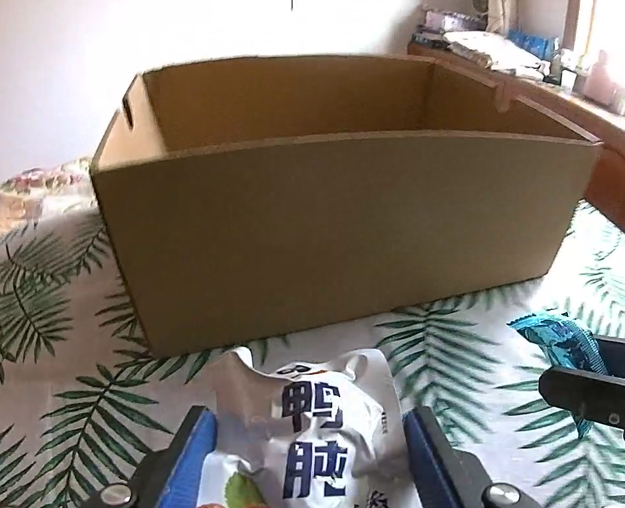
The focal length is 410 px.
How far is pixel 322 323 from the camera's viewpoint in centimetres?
24.0

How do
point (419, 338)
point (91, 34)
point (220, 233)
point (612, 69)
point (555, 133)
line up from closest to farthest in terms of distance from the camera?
point (220, 233)
point (419, 338)
point (555, 133)
point (612, 69)
point (91, 34)

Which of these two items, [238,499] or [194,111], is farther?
[194,111]

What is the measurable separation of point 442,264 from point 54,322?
26.3cm

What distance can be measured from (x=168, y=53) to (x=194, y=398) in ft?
6.234

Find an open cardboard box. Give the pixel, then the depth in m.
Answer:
(344, 231), 0.199 m

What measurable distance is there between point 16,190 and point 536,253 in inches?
47.92

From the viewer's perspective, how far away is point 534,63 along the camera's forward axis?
145.2 centimetres

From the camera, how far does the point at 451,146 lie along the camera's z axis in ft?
0.607

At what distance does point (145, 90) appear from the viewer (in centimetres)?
32.1

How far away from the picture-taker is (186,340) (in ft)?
0.699

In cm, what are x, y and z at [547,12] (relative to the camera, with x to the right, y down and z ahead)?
(111.6, -123.4, 146.3)

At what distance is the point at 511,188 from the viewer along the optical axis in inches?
8.52

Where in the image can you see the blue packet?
(560, 336)

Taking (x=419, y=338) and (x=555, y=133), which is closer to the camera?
(x=419, y=338)

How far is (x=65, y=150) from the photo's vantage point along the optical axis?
67.24 inches

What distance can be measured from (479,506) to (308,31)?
2133 millimetres

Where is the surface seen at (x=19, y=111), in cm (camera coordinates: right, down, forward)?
(-139.9, -74.9, 148.9)

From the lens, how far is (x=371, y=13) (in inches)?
73.34
